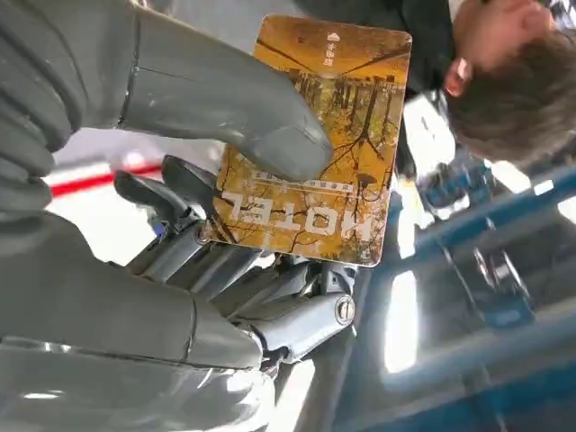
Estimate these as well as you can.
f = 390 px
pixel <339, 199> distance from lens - 4.7 inches
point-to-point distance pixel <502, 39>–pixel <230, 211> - 23.5 inches
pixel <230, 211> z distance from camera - 4.9 inches
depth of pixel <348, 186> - 4.7 inches
